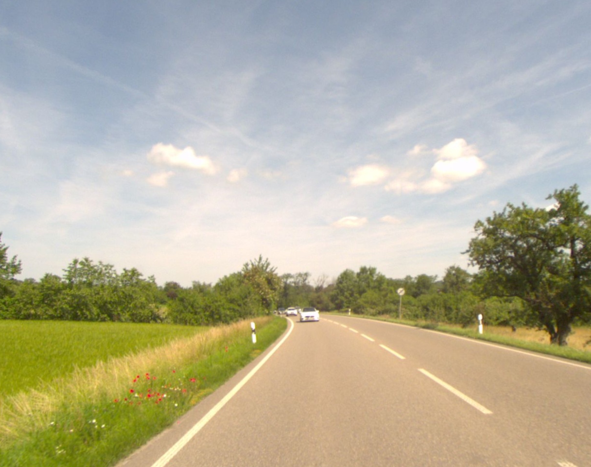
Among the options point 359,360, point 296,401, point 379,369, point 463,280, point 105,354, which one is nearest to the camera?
point 296,401

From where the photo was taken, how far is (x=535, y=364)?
34.0ft

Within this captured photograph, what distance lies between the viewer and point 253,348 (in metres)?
15.7

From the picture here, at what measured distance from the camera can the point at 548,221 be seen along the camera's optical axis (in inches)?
820

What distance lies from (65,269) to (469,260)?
39100 mm

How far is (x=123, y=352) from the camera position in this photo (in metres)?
19.5

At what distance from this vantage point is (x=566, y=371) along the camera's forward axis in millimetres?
9185

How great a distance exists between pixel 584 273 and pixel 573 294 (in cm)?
109

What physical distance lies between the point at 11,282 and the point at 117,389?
42450 mm

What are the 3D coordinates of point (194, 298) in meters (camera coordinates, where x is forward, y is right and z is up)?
(50.81, -11.23, -7.55)

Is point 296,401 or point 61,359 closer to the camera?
point 296,401

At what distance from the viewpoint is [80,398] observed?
10.4m

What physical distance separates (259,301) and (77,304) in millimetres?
20136

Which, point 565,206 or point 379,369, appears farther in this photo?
point 565,206

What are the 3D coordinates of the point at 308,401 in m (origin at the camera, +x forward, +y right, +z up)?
(7.28, 0.26, -2.90)

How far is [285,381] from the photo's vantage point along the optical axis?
9.30 m

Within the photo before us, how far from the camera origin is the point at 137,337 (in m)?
26.2

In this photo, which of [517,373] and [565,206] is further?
[565,206]

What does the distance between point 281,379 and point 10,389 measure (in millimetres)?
7907

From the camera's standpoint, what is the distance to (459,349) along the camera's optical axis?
45.4 ft

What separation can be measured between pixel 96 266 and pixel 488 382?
44471 millimetres

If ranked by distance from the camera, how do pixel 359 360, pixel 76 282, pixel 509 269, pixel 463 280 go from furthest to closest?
pixel 463 280 > pixel 76 282 > pixel 509 269 > pixel 359 360

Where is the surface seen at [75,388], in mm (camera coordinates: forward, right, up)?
(10645, -5275, -3775)
